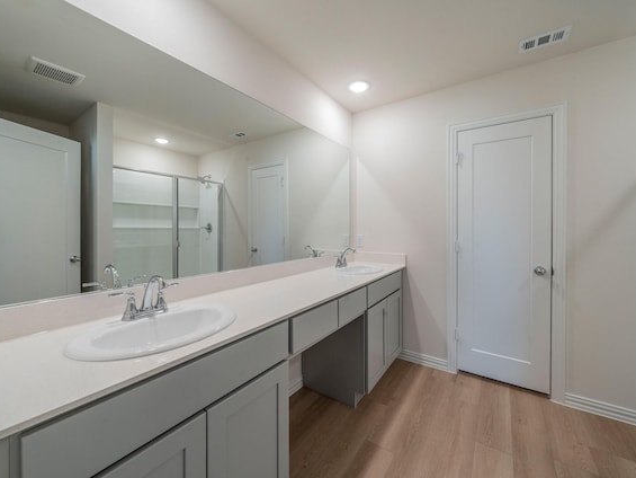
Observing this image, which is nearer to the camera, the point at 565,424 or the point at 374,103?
the point at 565,424

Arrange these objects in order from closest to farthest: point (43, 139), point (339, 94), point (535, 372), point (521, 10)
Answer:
point (43, 139)
point (521, 10)
point (535, 372)
point (339, 94)

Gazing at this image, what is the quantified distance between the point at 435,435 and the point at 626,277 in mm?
1552

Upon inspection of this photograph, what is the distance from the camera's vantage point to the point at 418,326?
243cm

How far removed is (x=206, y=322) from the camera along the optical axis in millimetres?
1208

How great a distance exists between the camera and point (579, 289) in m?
1.78

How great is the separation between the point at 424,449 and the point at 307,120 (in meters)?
2.31

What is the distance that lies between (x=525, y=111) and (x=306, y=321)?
2.15m

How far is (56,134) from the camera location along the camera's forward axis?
109 cm

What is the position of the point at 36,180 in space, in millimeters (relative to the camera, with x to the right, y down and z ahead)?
(-1040, -215, 1062)

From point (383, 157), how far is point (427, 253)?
38.8 inches

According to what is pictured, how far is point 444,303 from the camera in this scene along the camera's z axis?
90.6 inches

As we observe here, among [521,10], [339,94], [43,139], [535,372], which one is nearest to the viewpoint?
[43,139]

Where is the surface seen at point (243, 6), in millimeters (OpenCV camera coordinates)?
(-394, -1251, 1493)

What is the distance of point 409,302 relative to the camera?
2.47 meters

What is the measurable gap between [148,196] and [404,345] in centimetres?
231

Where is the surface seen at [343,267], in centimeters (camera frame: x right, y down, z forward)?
(24, 26, 244)

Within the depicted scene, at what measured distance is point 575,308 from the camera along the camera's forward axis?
70.6 inches

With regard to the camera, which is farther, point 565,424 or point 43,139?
point 565,424

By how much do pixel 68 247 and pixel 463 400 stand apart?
7.98 feet

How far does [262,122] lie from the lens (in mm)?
1845

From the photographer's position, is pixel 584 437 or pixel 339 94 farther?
pixel 339 94

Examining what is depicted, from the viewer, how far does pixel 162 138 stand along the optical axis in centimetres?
142
